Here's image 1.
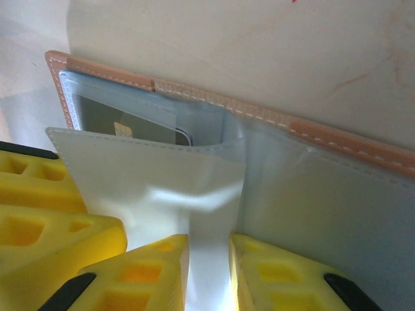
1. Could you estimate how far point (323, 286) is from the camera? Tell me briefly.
Close to 58 millimetres.
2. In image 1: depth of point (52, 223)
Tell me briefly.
Roughly 74 millimetres from the viewpoint.
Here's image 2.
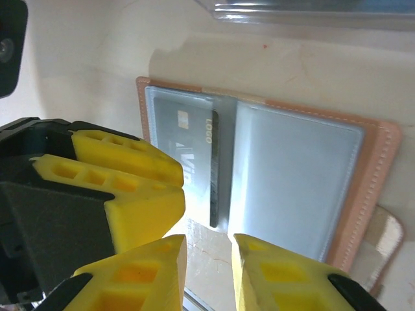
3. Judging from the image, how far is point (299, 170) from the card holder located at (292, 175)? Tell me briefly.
approx 4 millimetres
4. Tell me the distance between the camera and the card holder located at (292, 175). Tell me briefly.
Looks like 132 millimetres.
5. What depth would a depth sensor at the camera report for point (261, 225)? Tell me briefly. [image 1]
It's 80 millimetres away.
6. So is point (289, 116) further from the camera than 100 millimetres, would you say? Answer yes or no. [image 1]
no
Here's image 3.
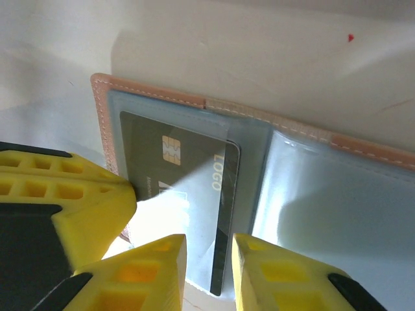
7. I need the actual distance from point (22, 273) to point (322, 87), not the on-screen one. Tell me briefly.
Roughly 115 millimetres in a straight line.
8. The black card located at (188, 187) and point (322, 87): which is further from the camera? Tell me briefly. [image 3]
The black card located at (188, 187).
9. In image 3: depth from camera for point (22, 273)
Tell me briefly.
Approximately 88 millimetres.
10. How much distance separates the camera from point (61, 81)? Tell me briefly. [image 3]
135 millimetres from the camera.
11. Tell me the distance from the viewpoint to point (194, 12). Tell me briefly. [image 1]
Around 63 millimetres.
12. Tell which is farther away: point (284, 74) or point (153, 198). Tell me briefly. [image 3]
The farther one is point (153, 198).
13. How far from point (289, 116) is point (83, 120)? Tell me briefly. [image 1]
They're about 84 millimetres apart.
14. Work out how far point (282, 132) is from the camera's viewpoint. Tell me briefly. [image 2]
It's about 127 millimetres away.
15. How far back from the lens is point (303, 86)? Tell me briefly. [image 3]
It's roughly 73 millimetres from the lens.
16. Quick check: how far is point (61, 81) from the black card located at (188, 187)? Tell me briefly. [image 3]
Roughly 92 millimetres in a straight line.
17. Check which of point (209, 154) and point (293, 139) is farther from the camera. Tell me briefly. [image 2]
That would be point (209, 154).
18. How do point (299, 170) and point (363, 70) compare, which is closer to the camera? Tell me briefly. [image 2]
It looks like point (363, 70) is nearer.
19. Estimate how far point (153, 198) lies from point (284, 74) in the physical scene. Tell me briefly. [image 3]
It's about 81 millimetres.
